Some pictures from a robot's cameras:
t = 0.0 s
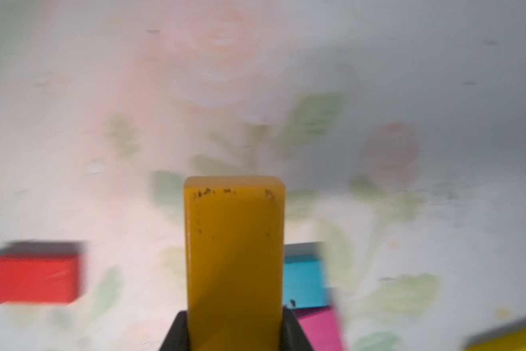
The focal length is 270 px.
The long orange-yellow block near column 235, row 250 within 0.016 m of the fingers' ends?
No
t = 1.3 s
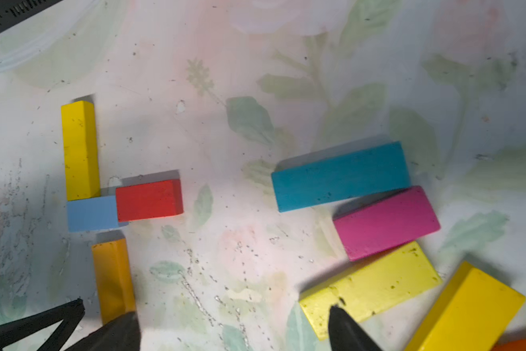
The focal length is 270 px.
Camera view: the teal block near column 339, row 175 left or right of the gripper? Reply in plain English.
My answer: right.
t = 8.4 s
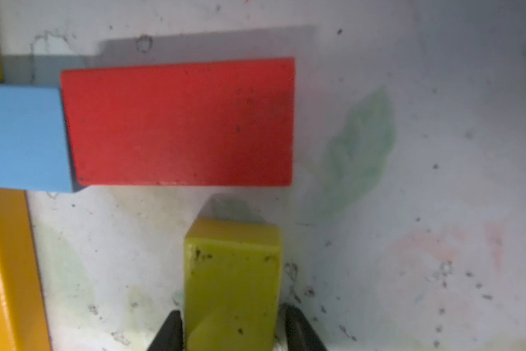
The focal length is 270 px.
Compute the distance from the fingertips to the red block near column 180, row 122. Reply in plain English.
About 0.068 m.
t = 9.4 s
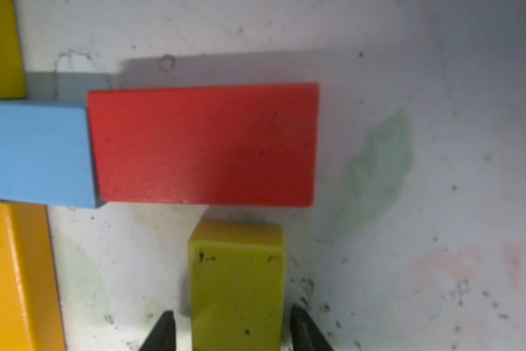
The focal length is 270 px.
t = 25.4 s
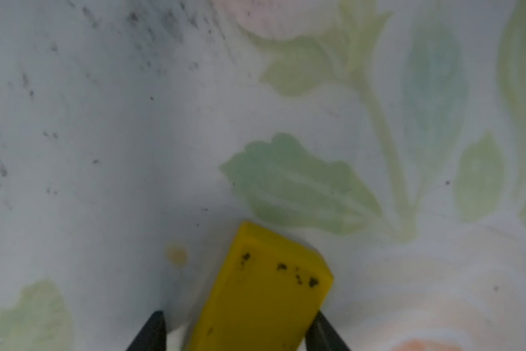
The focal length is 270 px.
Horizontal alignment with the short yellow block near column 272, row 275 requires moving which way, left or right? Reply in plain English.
Looks like right.
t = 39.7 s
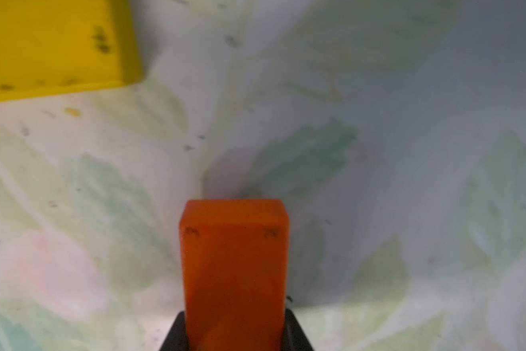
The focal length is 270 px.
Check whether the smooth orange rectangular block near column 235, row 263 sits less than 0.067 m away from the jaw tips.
Yes
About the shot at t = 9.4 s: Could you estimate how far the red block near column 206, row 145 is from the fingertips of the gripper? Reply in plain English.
It measures 0.061 m.
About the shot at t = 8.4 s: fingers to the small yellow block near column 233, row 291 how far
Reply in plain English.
About 0.025 m straight-line.
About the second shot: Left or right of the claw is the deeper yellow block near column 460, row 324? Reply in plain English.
Right, no doubt.
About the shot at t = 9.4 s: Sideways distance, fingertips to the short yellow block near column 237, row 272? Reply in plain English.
Estimate: 0.003 m to the right.
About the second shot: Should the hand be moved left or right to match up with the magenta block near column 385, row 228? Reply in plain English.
Right!
